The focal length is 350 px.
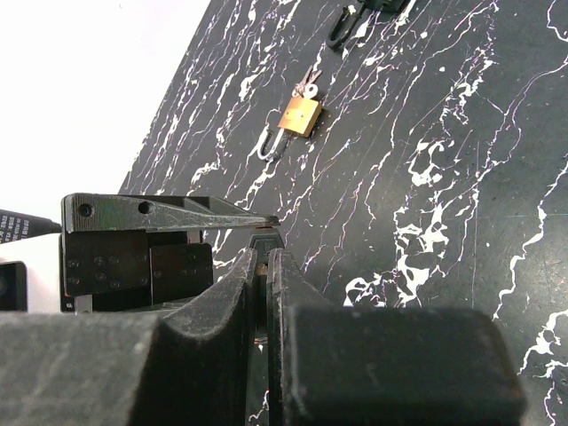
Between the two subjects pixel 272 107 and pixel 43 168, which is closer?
pixel 272 107

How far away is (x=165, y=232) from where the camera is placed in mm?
252

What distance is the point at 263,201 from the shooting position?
1.359ft

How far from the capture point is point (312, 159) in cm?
38.2

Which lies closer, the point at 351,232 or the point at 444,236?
the point at 444,236

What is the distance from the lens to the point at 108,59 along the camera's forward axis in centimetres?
63.0

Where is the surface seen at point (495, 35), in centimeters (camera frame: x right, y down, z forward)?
(17.5, -14.9, 28.6)

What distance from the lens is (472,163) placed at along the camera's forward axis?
0.270 metres

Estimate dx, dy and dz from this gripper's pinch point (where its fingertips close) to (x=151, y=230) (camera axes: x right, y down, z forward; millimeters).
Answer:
(-75, -8, 68)

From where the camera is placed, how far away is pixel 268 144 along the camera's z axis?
43.8cm

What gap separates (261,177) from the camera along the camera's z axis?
1.409ft

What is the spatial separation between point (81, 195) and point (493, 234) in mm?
272

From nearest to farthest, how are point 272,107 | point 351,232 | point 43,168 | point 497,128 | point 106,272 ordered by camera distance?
point 106,272 < point 497,128 < point 351,232 < point 272,107 < point 43,168

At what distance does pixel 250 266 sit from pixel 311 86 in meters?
0.333

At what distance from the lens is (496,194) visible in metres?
0.253

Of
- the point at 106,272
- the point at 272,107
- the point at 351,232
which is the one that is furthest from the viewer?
the point at 272,107

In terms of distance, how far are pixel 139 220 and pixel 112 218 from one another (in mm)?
15

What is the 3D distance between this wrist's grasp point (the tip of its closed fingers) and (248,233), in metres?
0.269

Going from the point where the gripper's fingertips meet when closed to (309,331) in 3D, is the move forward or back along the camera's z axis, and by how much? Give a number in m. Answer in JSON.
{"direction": "back", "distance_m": 0.112}

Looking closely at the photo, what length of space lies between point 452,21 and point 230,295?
1.127 feet

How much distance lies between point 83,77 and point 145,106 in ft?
0.383

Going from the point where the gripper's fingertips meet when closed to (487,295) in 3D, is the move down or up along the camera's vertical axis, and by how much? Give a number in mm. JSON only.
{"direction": "down", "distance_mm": 38}

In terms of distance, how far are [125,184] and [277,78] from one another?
40.6 centimetres

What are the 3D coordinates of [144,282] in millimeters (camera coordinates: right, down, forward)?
(-94, 44, 232)

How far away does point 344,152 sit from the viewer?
35.5 cm

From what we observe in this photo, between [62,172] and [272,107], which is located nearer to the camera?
[272,107]

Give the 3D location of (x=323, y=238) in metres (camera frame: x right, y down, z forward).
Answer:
(0.038, 0.022, 0.343)
